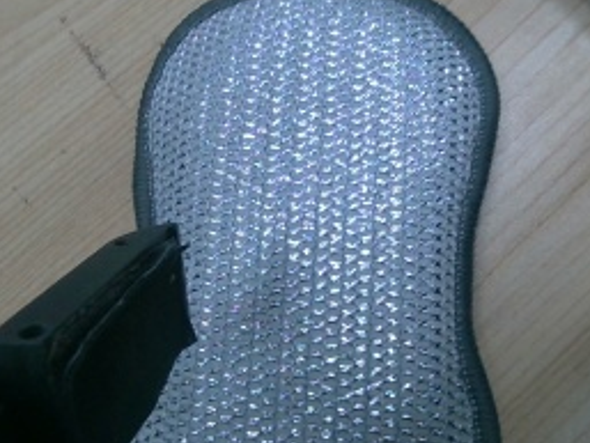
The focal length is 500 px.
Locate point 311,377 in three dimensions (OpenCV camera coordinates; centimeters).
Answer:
(0.4, 4.0, 13.0)

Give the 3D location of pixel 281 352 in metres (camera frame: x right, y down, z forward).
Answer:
(-0.003, 0.034, 0.133)

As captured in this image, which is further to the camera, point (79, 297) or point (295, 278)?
point (295, 278)

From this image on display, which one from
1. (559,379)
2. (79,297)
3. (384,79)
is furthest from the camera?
(384,79)

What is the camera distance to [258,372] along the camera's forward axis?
13.3 centimetres

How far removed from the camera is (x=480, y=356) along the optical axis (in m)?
0.125

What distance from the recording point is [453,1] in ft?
0.470

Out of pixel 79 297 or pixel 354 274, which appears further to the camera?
pixel 354 274

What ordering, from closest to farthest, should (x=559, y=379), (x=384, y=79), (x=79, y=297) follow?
(x=79, y=297)
(x=559, y=379)
(x=384, y=79)

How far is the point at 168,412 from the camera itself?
0.432ft

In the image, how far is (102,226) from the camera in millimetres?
160

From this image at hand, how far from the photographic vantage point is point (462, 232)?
12.8 centimetres

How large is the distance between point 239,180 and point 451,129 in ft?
0.199

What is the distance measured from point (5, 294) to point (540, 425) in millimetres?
157

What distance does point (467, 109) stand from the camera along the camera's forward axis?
0.133 metres

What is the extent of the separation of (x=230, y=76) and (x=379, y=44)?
0.045 meters

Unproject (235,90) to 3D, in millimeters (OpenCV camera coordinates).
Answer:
(-17, -38, 149)

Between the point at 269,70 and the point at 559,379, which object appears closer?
the point at 559,379

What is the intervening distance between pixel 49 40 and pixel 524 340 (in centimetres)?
17.8

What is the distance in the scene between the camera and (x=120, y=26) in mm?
173

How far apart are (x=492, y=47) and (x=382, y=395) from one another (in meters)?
0.102

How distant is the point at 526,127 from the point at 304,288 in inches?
2.98

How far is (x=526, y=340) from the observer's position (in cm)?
12.2
